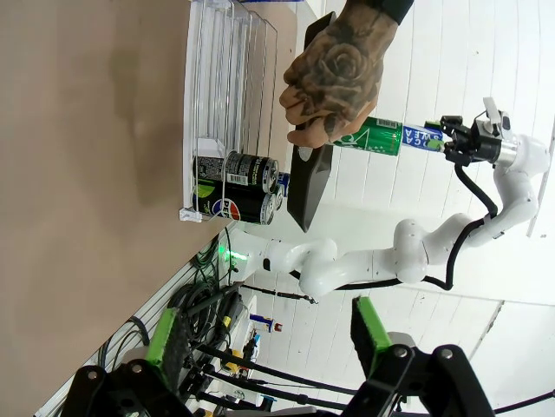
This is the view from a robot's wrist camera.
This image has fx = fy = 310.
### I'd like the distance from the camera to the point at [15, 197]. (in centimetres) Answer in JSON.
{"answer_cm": 21.3}

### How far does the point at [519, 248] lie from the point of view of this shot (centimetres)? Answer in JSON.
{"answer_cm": 187.0}

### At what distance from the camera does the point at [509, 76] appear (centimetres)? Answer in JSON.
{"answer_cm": 156.9}

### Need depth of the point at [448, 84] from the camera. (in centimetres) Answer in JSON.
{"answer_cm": 171.8}

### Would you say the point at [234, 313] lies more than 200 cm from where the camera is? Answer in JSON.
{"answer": false}

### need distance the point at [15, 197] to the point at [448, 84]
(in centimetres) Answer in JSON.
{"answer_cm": 219.1}

